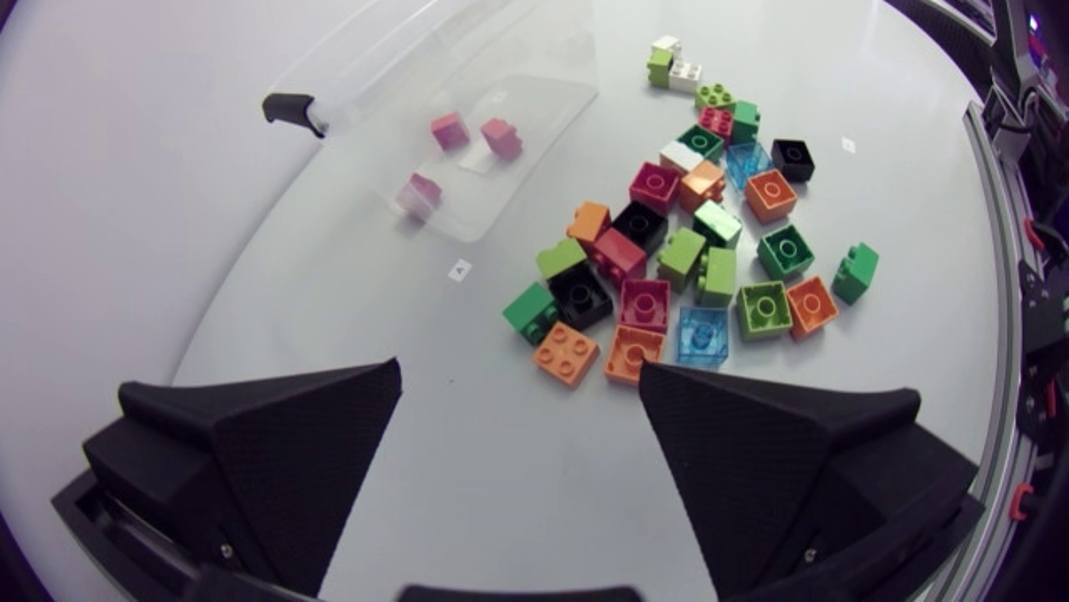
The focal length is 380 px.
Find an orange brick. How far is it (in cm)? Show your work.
Position in the image: (565, 353)
Edges: (544, 340), (588, 368)
Size in the image = sqrt((588 - 544)^2 + (368 - 340)^2) = 52 px
Physical size: about 3.3 cm
Distance from the camera = focal length * physical size / size in the image = 380 * 3.3 / 52 = 24.1 cm
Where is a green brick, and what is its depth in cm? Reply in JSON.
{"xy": [785, 253], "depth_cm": 22.3}
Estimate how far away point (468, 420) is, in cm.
25.1
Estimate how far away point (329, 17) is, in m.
0.429
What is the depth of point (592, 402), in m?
0.233
